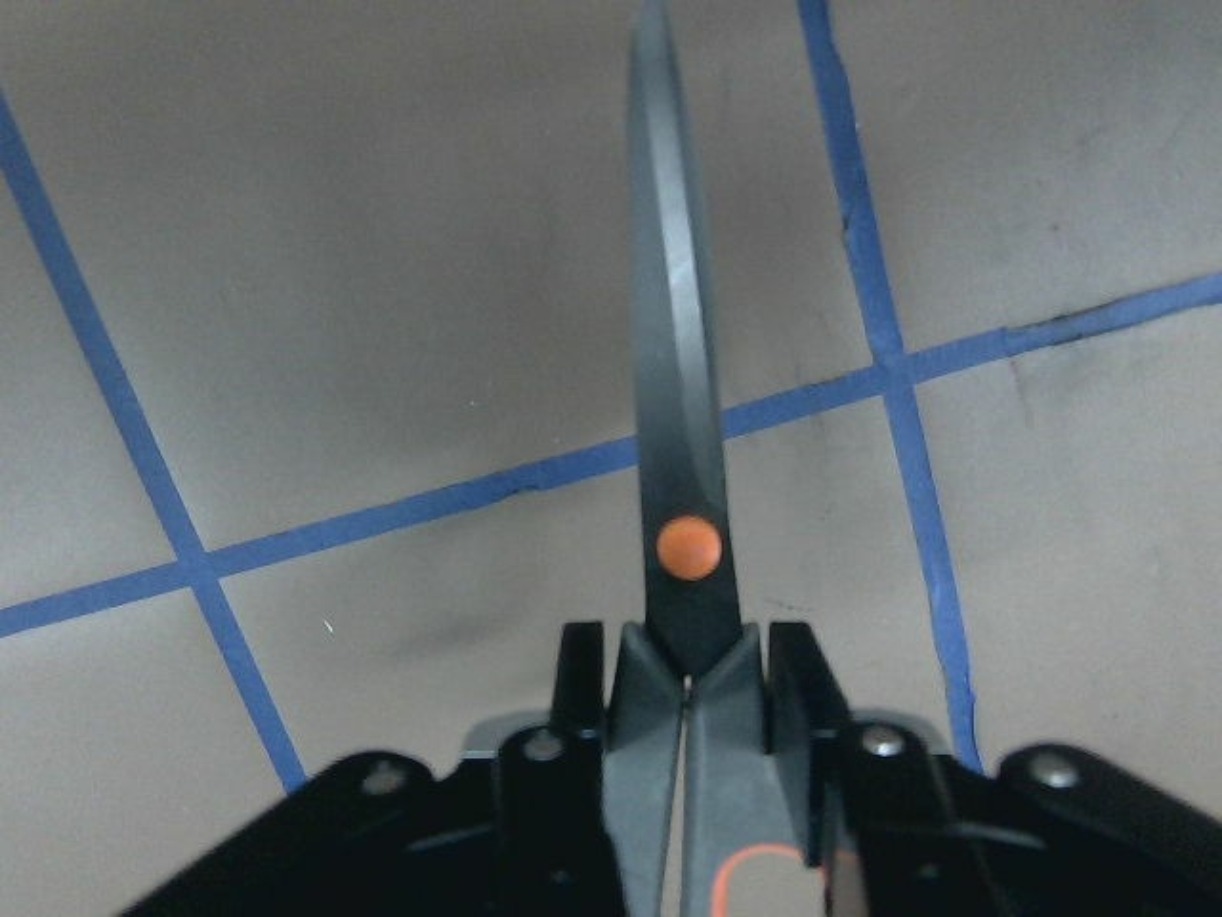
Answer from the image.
What's the orange pivot at pixel x=690, y=539's width? 1.0 centimeters.
How far does the orange pivot at pixel x=690, y=539 lie from the point of view of this shot? 14.3 centimeters.
